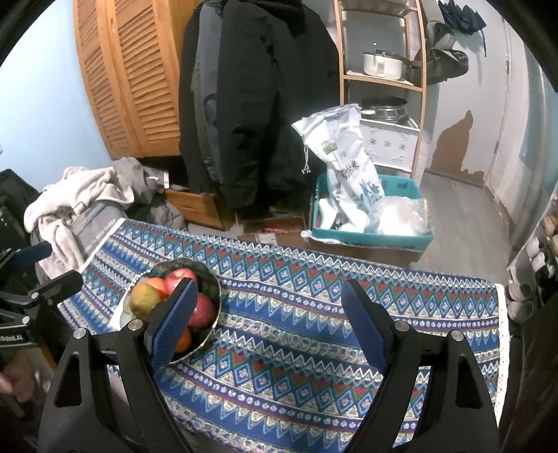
Prompt: Distance of the surface at (x=148, y=340) from camera < 0.03 meters? Reply YES or NO.
Response: NO

Prompt: Check which of the surface at (x=363, y=378) and the surface at (x=162, y=104) is farther from the camera.
Response: the surface at (x=162, y=104)

Prompt: Estimate how far from the lens the surface at (x=248, y=195) is.
Response: 0.674 meters

Prompt: How far does the camera sit from the surface at (x=138, y=326)?
Response: 0.069 meters

Prompt: closer to camera: the surface at (x=359, y=55) or the surface at (x=157, y=214)?
Response: the surface at (x=359, y=55)

Prompt: So how far is the surface at (x=157, y=214) from the surface at (x=148, y=340)?
Response: 1.027 meters

Prompt: What's the spatial distance between the surface at (x=363, y=378) and the surface at (x=138, y=326)?
Response: 0.362 meters

